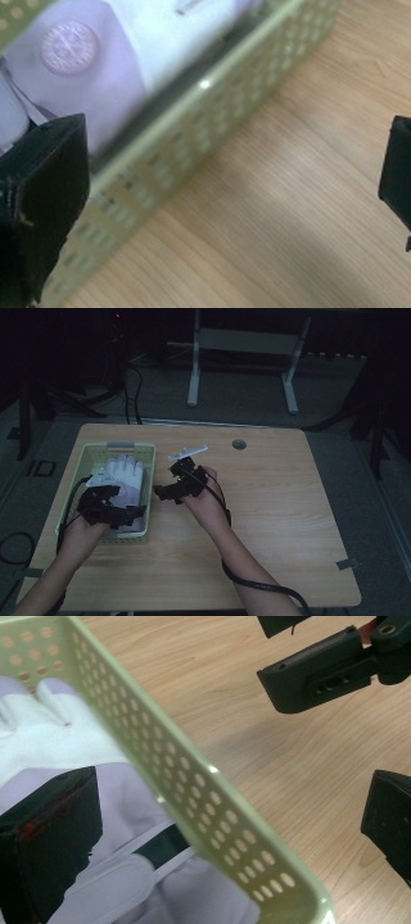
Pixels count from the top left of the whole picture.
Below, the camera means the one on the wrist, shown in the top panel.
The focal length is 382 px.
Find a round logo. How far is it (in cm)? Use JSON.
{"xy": [62, 47], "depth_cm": 19.9}
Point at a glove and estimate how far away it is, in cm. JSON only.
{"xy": [124, 7], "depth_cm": 20.8}
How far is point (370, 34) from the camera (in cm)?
26.8
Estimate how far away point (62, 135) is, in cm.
8.1
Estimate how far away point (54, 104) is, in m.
0.20
